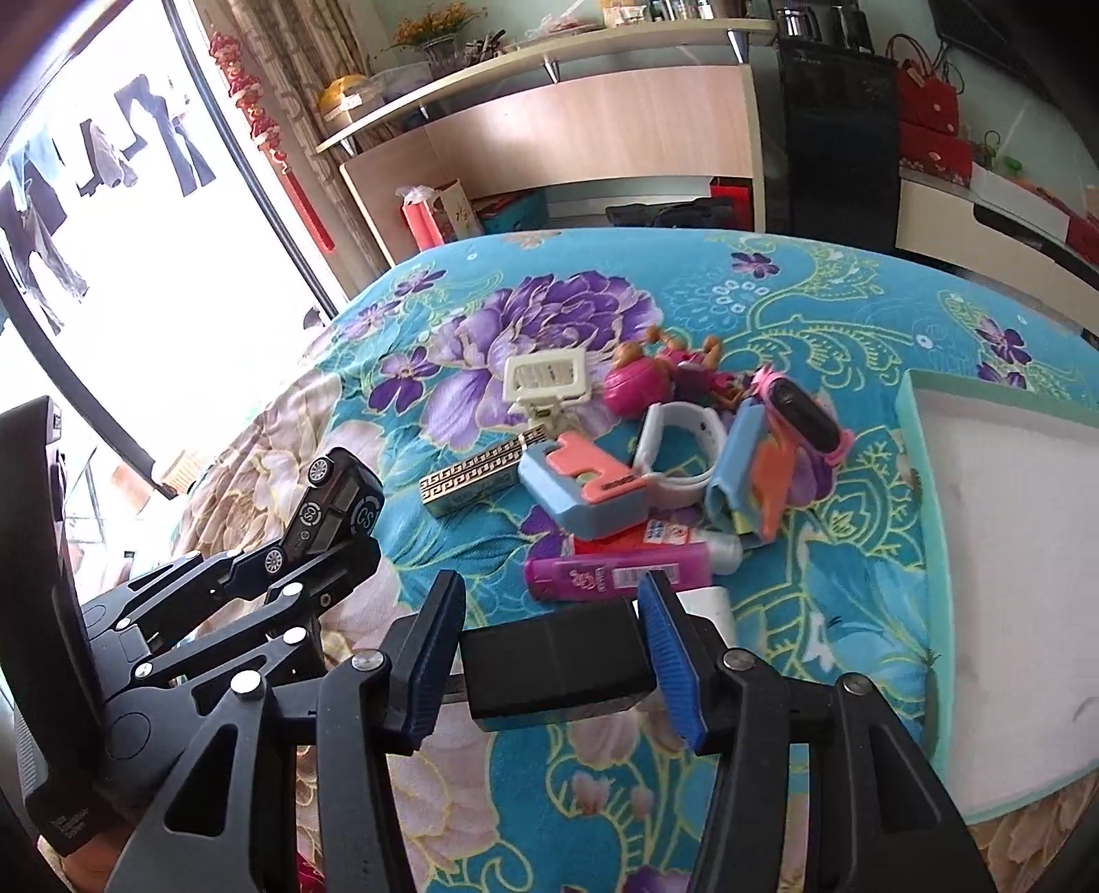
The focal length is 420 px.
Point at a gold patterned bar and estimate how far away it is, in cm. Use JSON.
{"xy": [474, 478], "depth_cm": 22.7}
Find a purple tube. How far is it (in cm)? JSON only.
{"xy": [615, 574], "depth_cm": 16.6}
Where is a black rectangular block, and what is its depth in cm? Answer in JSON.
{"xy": [557, 663], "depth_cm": 10.3}
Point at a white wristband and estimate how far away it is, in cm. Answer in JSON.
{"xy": [681, 447], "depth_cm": 22.4}
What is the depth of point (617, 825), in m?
0.119
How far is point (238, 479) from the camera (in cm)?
30.9
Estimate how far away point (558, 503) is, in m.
0.176
